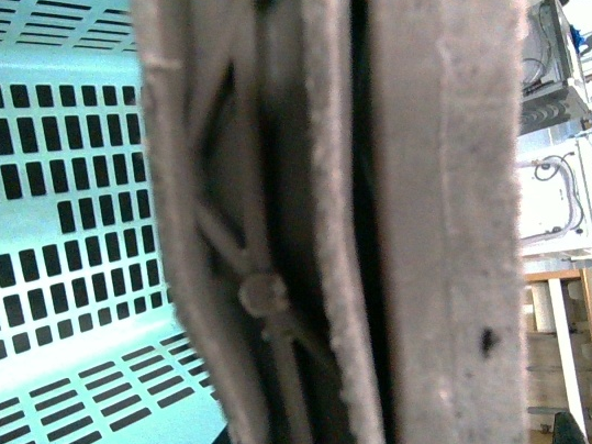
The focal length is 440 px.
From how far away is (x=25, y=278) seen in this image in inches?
10.72

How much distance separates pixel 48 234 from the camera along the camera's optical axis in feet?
0.910

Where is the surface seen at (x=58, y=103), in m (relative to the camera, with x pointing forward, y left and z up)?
(0.266, 0.144, 0.072)

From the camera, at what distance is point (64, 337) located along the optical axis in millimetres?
294

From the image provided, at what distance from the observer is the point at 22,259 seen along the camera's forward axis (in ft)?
0.884

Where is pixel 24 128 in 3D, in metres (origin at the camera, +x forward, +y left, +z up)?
(0.258, 0.160, 0.055)

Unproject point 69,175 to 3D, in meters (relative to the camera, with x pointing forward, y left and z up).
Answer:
(0.280, 0.145, 0.030)

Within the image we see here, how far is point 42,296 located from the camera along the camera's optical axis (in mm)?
281

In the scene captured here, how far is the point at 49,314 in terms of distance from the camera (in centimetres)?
28.6

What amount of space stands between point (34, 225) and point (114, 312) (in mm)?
85

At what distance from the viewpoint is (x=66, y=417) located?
263 millimetres

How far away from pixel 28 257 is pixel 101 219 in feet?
0.166

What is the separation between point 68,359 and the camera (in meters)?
0.297

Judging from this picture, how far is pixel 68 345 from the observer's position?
0.297 metres

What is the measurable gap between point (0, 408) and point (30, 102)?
188 millimetres

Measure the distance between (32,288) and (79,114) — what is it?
0.376 feet
